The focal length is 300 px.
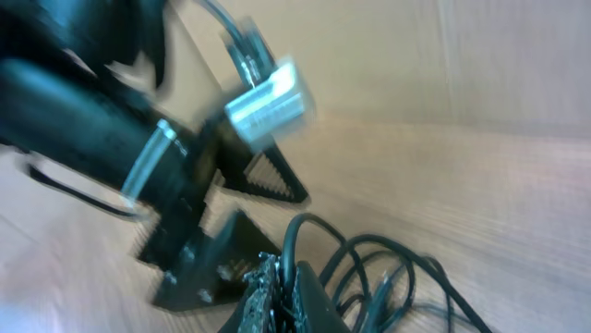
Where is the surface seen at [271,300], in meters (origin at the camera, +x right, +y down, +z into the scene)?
(-0.005, 0.030, 0.067)

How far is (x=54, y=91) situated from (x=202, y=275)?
0.398ft

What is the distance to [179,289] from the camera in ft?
0.479

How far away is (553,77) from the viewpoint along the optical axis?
11.13 inches

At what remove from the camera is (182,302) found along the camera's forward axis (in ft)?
0.494

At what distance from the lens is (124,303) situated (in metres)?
0.413

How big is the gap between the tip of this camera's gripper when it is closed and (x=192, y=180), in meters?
0.086

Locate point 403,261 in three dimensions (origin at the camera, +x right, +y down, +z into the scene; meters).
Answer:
(0.104, 0.091, 0.282)

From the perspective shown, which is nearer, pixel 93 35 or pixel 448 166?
pixel 93 35

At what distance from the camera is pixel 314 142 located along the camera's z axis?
0.513m

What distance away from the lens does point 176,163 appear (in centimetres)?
16.9

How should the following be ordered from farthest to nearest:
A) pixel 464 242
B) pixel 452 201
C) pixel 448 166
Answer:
pixel 448 166 > pixel 452 201 > pixel 464 242

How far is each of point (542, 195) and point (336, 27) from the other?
0.325m

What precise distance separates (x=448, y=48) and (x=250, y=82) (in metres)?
0.280

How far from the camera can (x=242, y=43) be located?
0.554 ft

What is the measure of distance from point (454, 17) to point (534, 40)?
0.076 metres

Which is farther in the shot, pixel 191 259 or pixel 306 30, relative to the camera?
pixel 306 30

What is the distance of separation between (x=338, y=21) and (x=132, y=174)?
0.367 meters

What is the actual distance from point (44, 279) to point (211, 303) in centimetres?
62.3

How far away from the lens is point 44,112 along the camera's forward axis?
15.1 cm

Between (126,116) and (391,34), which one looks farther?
(391,34)

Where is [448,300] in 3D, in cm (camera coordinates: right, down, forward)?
(12.5, 10.9, 24.0)

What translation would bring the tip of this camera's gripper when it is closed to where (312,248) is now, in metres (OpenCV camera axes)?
(0.022, 0.060, 0.246)

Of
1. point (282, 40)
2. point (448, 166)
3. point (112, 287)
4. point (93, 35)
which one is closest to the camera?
point (93, 35)

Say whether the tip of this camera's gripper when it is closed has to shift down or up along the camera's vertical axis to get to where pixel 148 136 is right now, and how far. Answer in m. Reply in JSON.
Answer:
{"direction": "up", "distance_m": 0.051}

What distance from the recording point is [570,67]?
0.270 meters

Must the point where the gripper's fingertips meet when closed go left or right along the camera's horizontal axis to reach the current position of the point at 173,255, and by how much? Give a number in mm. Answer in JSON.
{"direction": "left", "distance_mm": 64}
